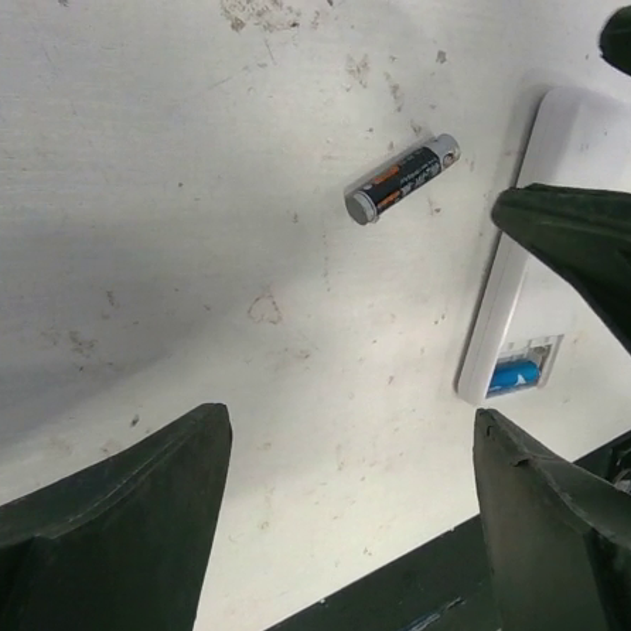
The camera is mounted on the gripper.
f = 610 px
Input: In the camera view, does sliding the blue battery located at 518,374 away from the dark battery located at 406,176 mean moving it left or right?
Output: right
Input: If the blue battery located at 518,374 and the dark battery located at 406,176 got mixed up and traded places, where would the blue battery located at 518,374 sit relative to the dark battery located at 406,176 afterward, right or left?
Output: left
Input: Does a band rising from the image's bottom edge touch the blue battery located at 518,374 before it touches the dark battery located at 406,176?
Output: yes
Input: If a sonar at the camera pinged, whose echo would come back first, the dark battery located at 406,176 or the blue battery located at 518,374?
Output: the dark battery
